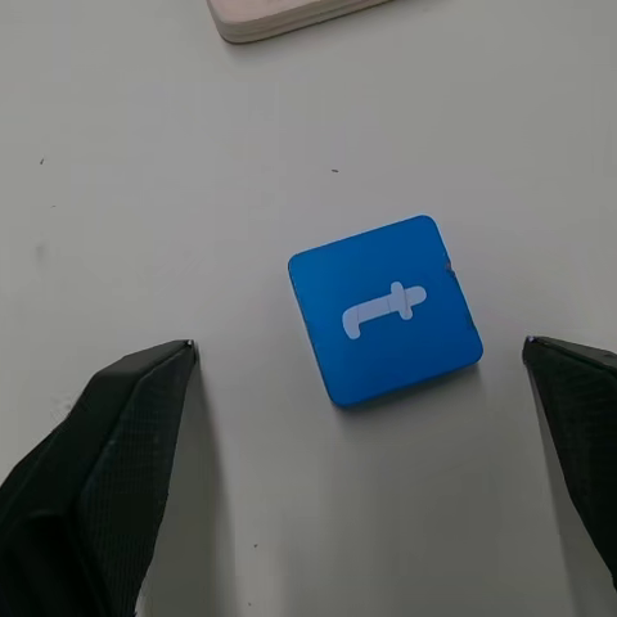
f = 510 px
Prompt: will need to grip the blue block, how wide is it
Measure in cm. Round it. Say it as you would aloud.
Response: Three centimetres

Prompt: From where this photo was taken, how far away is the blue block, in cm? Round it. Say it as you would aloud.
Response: Ten centimetres

